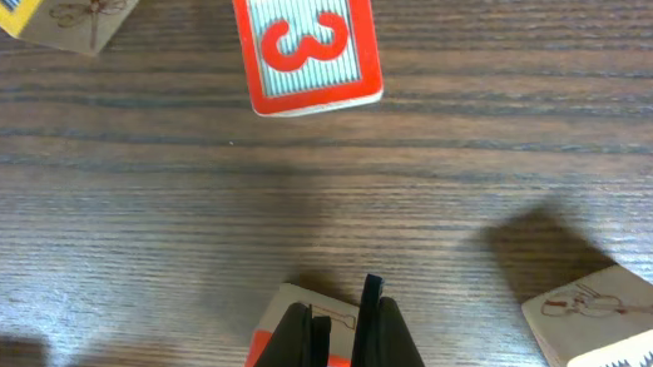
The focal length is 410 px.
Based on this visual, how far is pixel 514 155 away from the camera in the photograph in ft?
0.387

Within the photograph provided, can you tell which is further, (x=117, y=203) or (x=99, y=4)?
(x=117, y=203)

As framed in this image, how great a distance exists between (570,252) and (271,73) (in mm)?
100

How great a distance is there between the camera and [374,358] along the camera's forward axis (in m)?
0.068

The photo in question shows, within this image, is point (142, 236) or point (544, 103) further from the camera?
point (142, 236)

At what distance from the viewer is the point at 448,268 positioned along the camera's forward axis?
0.411 feet

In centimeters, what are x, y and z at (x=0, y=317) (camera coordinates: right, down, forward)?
(-12.1, 5.0, 14.7)

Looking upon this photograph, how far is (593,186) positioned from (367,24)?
3.20 inches

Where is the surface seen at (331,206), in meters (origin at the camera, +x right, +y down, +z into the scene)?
(0.001, 0.007, 0.126)

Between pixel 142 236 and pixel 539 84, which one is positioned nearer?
pixel 539 84

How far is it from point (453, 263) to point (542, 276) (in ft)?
0.085

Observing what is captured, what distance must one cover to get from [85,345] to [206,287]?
0.053 meters

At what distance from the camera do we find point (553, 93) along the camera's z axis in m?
0.114

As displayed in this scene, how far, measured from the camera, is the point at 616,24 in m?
0.110

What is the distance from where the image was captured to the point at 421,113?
0.119 m

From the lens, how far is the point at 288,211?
128 millimetres

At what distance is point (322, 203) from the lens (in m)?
0.127

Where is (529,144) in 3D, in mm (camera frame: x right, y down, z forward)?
(58, -11, 117)

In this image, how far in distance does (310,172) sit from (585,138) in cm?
7.9

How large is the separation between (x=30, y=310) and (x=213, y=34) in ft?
0.393

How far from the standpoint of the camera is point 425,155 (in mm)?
121
